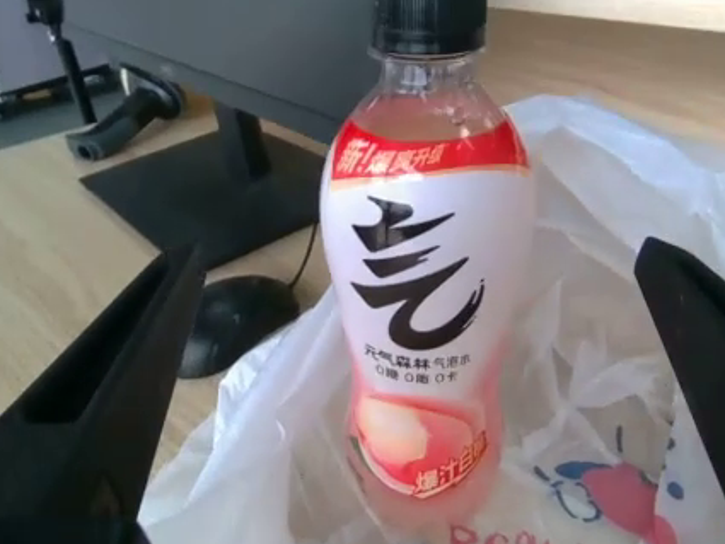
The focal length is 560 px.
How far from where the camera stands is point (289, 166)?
474mm

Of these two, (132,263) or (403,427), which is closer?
(403,427)

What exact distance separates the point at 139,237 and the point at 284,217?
10.9 cm

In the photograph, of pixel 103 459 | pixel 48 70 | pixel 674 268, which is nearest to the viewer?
pixel 103 459

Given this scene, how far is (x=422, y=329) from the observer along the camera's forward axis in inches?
6.53

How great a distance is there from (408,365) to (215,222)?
0.917 ft

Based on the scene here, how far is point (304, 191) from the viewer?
44.3cm

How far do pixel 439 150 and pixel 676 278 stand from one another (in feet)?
0.210

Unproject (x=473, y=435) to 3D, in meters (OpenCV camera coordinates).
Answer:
(0.040, 0.059, 0.199)

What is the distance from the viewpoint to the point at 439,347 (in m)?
0.170

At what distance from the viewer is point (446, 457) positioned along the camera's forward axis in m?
0.198

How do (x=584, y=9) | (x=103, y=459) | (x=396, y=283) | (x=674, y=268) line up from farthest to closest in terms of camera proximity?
(x=584, y=9), (x=396, y=283), (x=674, y=268), (x=103, y=459)

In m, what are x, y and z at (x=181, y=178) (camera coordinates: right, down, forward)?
(-0.152, -0.079, 0.475)

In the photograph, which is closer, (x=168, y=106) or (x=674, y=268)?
(x=674, y=268)

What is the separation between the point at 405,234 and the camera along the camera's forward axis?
0.149 metres

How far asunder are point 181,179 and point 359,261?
35.5 centimetres

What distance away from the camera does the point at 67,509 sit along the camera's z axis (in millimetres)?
68

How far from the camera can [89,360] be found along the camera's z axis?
3.36 inches

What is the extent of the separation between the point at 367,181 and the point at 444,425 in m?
0.092

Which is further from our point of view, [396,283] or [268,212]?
[268,212]

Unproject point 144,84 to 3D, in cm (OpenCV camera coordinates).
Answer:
(-23.0, -19.8, 59.6)

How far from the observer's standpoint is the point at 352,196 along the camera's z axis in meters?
0.151
